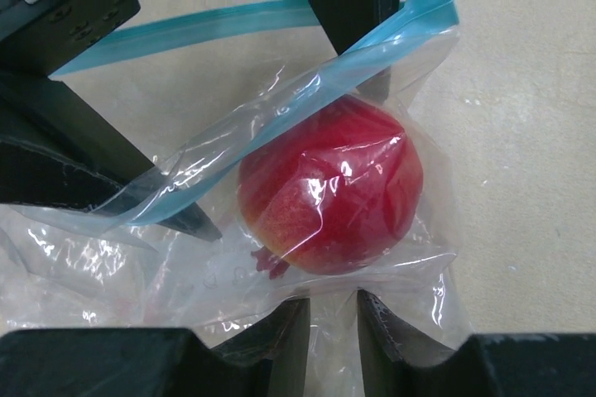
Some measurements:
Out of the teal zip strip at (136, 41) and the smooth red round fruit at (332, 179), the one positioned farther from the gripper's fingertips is the teal zip strip.
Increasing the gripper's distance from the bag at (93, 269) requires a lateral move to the right.
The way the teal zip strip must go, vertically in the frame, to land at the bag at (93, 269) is down.
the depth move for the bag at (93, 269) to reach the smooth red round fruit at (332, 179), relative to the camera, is closer
